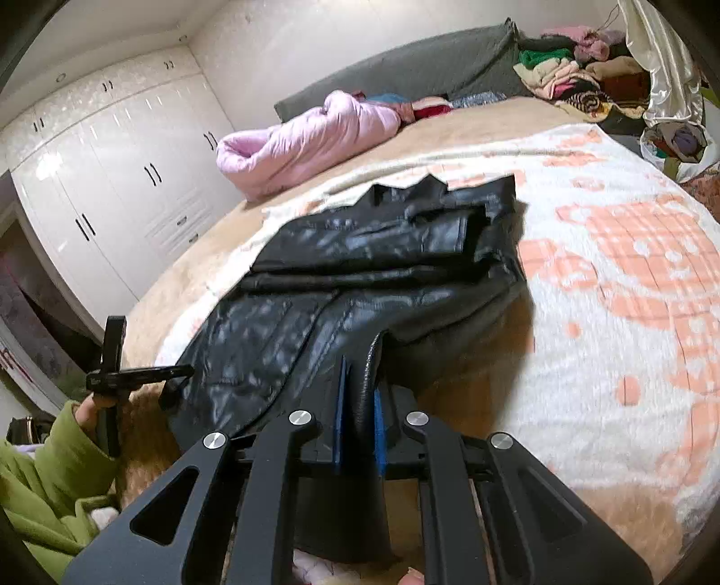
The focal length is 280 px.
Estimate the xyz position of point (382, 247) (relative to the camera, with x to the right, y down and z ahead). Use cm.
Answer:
(2.8, -5.6, 31.8)

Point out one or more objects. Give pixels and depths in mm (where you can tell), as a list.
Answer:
- jacket [360, 279]: 322 mm
- pink quilt [306, 134]: 1039 mm
- blanket [630, 269]

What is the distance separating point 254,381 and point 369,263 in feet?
0.621

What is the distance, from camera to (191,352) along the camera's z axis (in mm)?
382

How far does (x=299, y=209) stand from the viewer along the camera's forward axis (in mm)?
697

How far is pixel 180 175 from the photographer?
6.551 ft

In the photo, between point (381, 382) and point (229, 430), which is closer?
point (381, 382)

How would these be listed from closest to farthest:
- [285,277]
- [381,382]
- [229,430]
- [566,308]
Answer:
1. [381,382]
2. [566,308]
3. [229,430]
4. [285,277]

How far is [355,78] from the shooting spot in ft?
5.540

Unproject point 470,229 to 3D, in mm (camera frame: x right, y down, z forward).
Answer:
(111, -66, 255)

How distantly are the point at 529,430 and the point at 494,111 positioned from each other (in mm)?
1425

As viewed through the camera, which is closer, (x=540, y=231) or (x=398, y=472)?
(x=398, y=472)

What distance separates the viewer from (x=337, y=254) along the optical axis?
1.184ft

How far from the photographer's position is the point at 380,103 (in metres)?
1.277

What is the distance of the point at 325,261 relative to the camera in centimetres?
36.1

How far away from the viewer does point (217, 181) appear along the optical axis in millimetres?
2363

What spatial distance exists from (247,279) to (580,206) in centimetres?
53.0

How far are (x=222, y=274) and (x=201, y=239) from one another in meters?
0.917
